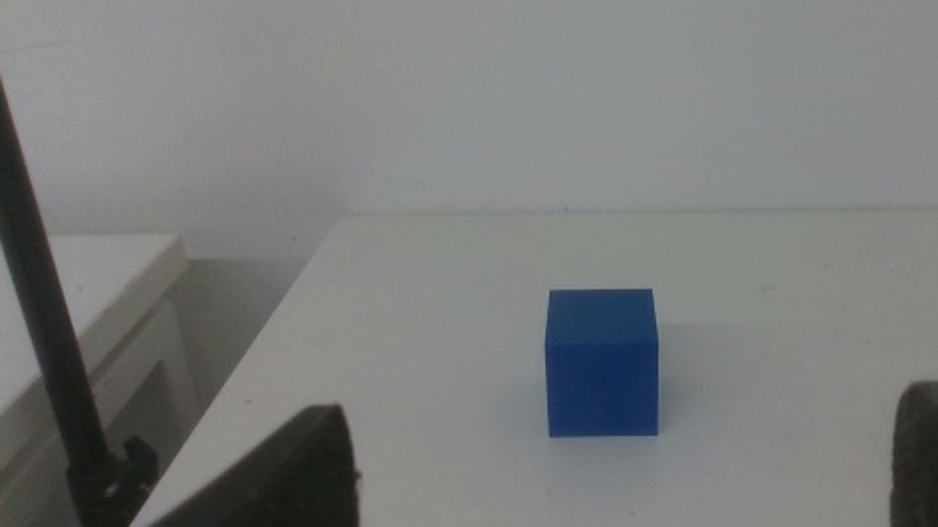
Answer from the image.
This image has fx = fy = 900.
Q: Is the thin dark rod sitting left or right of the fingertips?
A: left
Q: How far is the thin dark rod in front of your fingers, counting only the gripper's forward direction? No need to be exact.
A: approximately 12 in
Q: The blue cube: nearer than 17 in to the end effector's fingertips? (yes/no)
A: yes
